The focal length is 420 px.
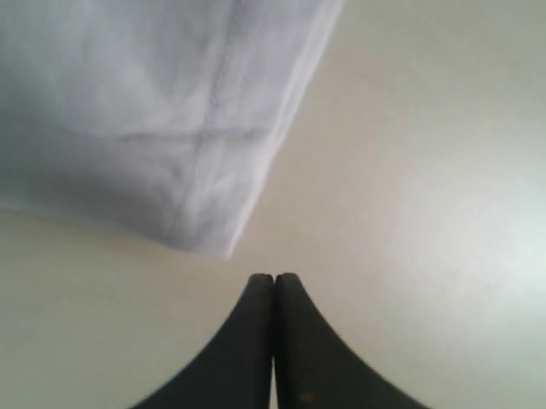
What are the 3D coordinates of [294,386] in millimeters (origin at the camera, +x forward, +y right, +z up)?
(66, 4, -31)

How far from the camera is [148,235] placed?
5.21 inches

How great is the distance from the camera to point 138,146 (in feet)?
0.393

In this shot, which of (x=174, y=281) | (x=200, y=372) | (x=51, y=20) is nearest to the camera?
(x=200, y=372)

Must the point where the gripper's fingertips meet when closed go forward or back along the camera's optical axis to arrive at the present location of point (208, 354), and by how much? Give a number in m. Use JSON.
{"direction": "back", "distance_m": 0.043}

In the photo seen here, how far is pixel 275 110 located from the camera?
0.125 m

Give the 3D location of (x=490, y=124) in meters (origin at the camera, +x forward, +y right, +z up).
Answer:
(0.144, 0.074, 0.022)

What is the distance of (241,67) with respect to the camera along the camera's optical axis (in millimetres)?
117

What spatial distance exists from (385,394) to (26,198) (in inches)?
4.16

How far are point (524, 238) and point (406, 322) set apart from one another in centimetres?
5.8

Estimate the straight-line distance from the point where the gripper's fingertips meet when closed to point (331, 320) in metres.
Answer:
0.055

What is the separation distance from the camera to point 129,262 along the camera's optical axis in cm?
13.5

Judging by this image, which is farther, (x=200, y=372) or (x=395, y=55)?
(x=395, y=55)

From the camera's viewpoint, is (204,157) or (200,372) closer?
(200,372)

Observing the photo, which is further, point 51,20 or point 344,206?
point 344,206

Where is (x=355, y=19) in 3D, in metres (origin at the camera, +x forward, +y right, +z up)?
(0.118, 0.023, 0.047)

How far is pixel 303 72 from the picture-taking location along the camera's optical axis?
0.122m

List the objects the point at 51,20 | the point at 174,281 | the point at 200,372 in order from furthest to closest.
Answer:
the point at 174,281 > the point at 51,20 > the point at 200,372

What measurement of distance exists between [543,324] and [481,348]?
3.2cm

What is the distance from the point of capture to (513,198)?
0.526ft

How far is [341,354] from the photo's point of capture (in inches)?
3.04

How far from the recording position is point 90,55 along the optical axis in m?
0.107

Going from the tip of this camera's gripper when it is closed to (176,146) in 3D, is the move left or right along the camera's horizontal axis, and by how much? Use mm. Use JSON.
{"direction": "left", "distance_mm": 27}

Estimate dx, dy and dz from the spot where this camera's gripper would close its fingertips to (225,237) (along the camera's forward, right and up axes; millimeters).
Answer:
(19, -15, 16)

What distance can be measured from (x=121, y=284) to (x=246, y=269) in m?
0.041

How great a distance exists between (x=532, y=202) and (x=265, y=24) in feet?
0.407
